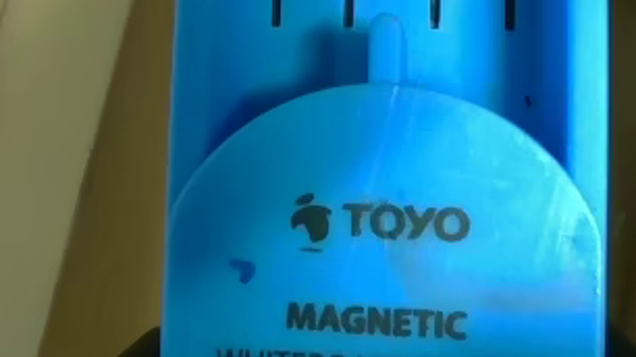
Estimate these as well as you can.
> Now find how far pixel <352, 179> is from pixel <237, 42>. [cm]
~2.7cm
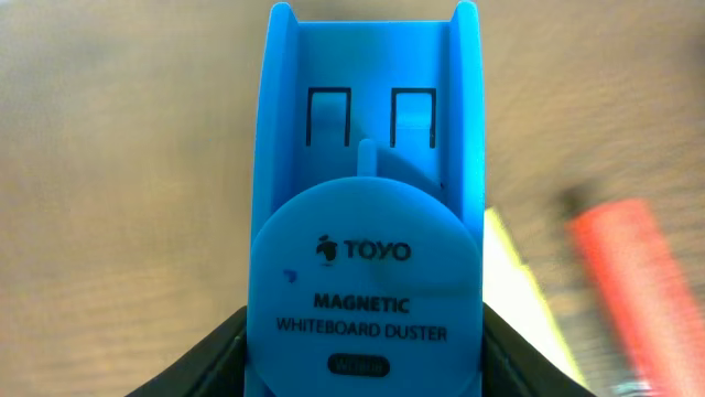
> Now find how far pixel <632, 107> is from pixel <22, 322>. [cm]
~40.8cm
